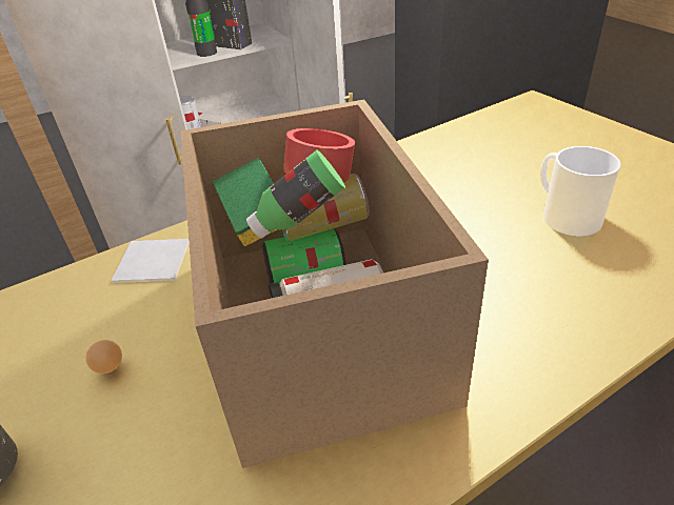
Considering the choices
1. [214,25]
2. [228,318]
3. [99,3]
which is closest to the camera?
[228,318]

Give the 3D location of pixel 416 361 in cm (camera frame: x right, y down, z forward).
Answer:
(8.0, 11.0, 54.1)

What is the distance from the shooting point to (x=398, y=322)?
499 mm

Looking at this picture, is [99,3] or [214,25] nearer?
[99,3]

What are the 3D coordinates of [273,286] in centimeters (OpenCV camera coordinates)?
(-8.2, 4.4, 69.5)

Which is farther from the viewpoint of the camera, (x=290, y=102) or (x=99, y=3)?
(x=290, y=102)

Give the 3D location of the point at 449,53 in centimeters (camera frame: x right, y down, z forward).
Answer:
(37.3, -66.3, 178.4)

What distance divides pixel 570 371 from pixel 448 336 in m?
0.215

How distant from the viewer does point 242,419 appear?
0.525 meters

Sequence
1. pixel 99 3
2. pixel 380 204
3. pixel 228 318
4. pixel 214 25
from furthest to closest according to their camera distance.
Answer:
pixel 214 25, pixel 99 3, pixel 380 204, pixel 228 318

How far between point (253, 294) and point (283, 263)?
0.080 m

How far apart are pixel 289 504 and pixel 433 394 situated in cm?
18.8

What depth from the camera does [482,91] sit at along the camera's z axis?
1.965m

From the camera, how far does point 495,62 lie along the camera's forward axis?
1926 mm

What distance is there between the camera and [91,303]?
2.612ft

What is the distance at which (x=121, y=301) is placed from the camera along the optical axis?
79.5 cm

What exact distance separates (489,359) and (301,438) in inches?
10.05

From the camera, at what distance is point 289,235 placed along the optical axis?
725 millimetres

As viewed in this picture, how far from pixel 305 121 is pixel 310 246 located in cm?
17.6

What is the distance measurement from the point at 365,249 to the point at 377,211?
0.090 m

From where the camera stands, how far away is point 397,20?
188.7cm

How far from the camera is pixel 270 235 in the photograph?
85.3 cm

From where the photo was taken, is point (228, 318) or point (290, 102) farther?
point (290, 102)
